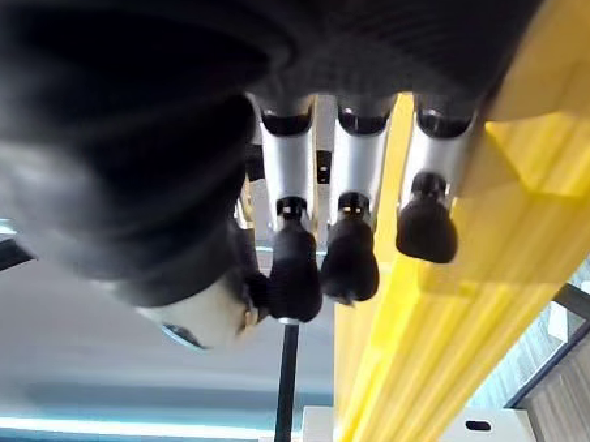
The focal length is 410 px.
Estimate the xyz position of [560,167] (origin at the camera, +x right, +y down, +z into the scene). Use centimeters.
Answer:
(7.9, -1.6, 12.1)

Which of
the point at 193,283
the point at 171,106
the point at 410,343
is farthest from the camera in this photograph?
the point at 410,343

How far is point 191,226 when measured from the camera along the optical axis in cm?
7.8

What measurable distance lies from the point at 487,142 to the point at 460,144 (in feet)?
0.035

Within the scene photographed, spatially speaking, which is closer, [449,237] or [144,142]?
[144,142]

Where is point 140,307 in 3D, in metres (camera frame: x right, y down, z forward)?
(-0.033, 0.019, 0.089)

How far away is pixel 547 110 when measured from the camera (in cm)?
11.1

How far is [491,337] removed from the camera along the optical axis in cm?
17.8

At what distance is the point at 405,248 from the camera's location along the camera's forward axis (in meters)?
0.104

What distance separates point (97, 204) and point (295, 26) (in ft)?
0.139

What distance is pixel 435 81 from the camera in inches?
3.25

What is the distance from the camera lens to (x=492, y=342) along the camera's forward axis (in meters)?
0.181

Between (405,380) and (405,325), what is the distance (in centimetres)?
4.7

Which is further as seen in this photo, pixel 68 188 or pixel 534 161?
pixel 534 161

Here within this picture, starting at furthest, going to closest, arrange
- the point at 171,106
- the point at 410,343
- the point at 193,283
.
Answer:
the point at 410,343 → the point at 193,283 → the point at 171,106

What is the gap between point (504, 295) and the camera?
0.159m

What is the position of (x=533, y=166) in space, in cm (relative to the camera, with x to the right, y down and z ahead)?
(6.9, -1.6, 12.0)

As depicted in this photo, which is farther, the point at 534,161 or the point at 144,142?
the point at 534,161

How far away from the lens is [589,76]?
4.32 inches

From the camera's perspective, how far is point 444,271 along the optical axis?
152mm

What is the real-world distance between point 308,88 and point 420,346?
0.479 feet

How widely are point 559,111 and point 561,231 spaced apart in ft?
0.148

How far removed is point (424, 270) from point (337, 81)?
0.095 meters
